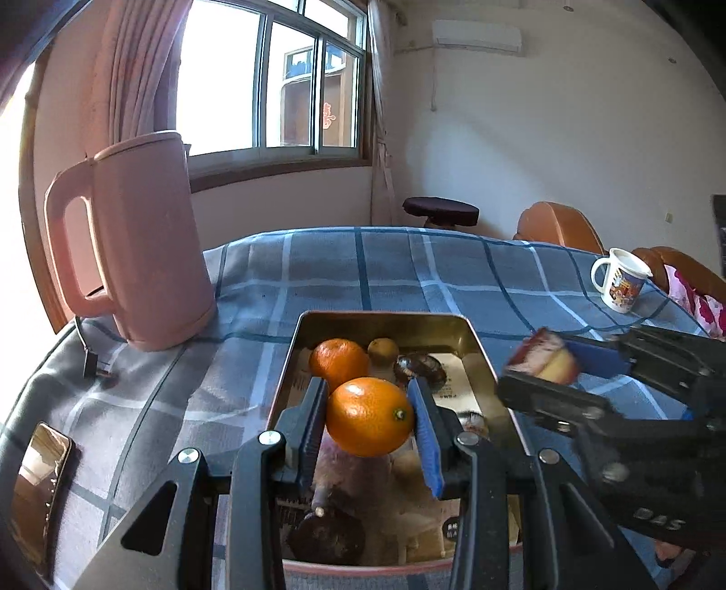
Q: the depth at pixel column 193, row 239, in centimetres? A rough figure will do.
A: 27 centimetres from the camera.
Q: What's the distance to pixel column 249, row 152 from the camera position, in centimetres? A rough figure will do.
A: About 114 centimetres from the camera.
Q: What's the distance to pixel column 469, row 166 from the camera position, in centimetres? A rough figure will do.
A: Maybe 216 centimetres.
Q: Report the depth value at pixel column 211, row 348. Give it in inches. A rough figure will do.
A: I'd say 10 inches.
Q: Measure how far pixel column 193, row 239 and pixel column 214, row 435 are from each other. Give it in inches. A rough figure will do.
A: The distance is about 9 inches.
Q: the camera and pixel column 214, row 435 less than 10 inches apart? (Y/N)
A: Y
